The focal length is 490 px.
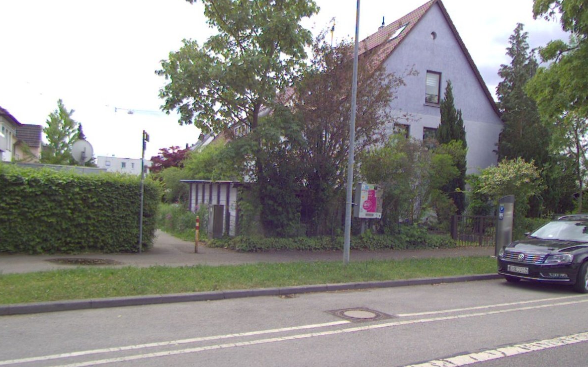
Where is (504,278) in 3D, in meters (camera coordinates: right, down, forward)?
(4.62, 2.02, 10.66)

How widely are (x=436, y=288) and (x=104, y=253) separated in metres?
7.21

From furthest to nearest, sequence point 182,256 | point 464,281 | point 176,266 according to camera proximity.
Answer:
point 182,256 > point 464,281 > point 176,266

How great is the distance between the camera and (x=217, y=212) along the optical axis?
48.8ft

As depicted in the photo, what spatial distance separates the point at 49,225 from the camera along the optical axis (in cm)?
1088

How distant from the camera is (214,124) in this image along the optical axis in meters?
14.2

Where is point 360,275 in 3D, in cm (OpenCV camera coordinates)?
(131, 175, 957)

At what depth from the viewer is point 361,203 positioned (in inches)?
599

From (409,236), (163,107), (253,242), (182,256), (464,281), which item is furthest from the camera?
(409,236)

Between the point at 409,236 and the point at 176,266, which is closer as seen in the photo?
the point at 176,266

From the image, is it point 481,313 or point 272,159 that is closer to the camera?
point 481,313

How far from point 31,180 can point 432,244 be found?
1216cm

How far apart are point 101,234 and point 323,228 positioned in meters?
6.78

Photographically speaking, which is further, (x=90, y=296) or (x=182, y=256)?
(x=182, y=256)

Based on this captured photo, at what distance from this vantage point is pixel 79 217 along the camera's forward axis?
36.3 feet

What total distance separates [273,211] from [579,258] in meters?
7.65

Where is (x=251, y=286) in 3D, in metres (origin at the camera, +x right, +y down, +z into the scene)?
(-0.70, 1.65, 8.04)

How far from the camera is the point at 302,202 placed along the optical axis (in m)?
15.6

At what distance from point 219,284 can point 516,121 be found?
80.9ft

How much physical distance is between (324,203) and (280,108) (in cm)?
309

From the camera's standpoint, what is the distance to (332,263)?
33.3 ft

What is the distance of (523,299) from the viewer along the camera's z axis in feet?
27.4

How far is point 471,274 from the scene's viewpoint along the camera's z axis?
10.9 meters
